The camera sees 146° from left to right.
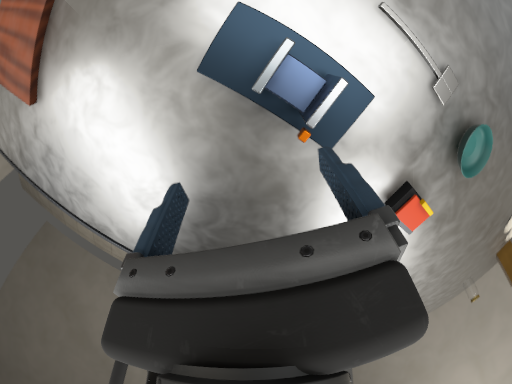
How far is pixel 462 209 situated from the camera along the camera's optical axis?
30.8 cm

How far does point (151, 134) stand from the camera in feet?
0.865

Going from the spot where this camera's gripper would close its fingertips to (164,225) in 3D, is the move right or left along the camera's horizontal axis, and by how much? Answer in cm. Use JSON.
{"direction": "left", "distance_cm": 5.3}

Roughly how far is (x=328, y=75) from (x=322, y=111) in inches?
2.19

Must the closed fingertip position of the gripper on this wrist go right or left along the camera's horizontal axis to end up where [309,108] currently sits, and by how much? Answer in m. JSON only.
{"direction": "right", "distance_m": 0.062}

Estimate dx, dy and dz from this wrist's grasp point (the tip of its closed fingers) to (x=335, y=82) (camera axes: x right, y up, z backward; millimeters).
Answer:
(80, 90, -5)

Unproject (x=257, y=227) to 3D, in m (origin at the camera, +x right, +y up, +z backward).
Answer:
(0.003, -0.065, -0.362)

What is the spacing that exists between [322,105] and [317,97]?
0.023m

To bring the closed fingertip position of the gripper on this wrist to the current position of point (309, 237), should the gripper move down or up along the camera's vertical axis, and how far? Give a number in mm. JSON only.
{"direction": "down", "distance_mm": 28}

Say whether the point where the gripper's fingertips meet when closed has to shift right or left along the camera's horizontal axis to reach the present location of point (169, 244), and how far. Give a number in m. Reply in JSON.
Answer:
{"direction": "left", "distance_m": 0.051}

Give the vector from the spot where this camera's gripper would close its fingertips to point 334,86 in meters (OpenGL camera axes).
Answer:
(0.078, 0.085, -0.004)

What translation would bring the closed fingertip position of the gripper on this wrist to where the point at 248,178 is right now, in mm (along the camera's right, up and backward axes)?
(-6, 8, -147)

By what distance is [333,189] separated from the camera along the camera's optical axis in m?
0.122

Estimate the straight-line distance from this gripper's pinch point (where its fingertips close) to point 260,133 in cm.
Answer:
12.3

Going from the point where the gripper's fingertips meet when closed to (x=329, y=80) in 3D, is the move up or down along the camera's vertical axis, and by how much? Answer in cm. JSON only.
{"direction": "up", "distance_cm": 10.2}

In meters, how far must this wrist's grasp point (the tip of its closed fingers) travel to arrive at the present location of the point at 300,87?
0.110

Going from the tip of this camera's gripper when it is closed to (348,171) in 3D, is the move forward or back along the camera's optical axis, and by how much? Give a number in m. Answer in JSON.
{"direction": "back", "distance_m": 0.045}

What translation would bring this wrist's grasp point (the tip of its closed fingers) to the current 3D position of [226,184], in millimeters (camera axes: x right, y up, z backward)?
(-40, -1, -156)

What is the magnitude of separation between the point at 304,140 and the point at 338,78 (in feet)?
0.259

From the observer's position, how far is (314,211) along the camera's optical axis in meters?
0.332
